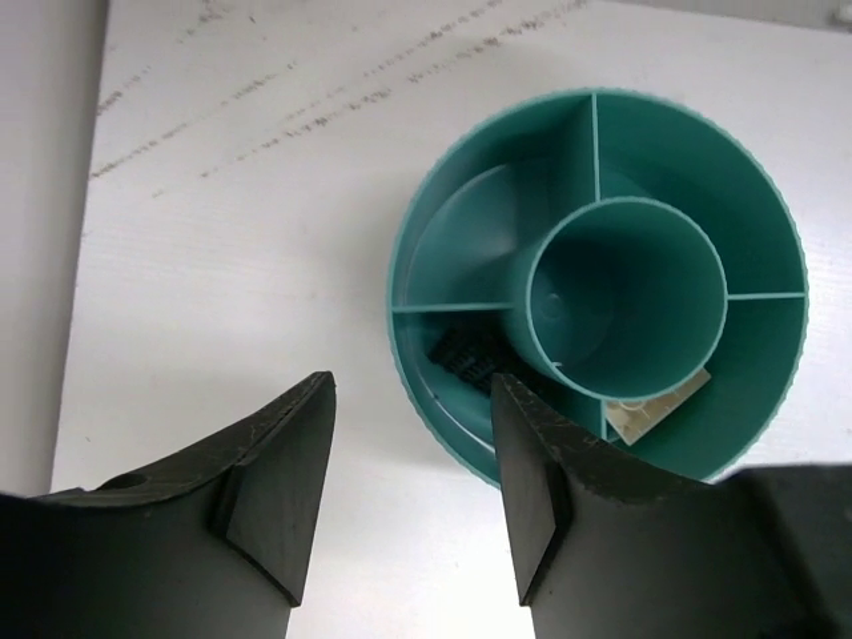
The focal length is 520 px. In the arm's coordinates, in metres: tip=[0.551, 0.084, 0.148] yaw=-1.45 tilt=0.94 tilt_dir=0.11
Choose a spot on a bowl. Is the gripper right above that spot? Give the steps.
Bowl: pixel (459, 226)
Spot straight below the gripper: (414, 372)
Error right in the image ≈ 0.021 m
Error up in the image ≈ 0.067 m
Image right, in the arm's axes = (cos(yaw), sin(yaw)) = (cos(-1.45), sin(-1.45)) = (0.121, -0.993)
Image up, in the arm's axes = (-sin(yaw), cos(yaw)) = (0.993, 0.121)
Move = error right × image right + error up × image up = 0.021 × (0.121, -0.993) + 0.067 × (0.993, 0.121) = (0.069, -0.013) m
New position = tip + move = (0.551, 0.084) + (0.069, -0.013) = (0.620, 0.071) m
Distance to move = √(0.069² + (-0.013)²) = 0.070 m
Lined up (within 0.02 m)? 0.070 ≥ 0.02, so no
